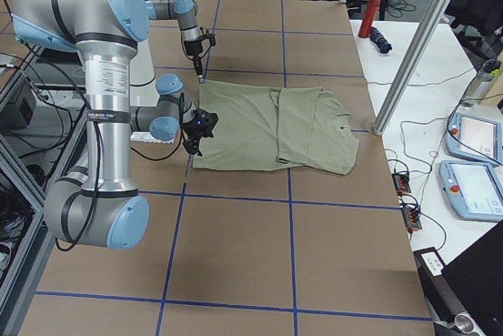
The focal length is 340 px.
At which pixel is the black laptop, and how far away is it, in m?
(487, 274), 0.861 m
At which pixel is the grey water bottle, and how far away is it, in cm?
(481, 81), 159.4 cm
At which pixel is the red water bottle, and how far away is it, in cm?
(368, 18), 198.9 cm
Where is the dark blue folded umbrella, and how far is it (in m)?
(377, 38), 2.018 m
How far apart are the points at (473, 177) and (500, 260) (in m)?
0.76
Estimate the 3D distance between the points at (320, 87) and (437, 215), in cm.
76.4
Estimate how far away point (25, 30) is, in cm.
63.6
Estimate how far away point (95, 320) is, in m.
0.99
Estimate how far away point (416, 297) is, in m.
1.03
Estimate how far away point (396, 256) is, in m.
1.11
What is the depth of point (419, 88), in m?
1.80
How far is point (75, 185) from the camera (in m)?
0.76
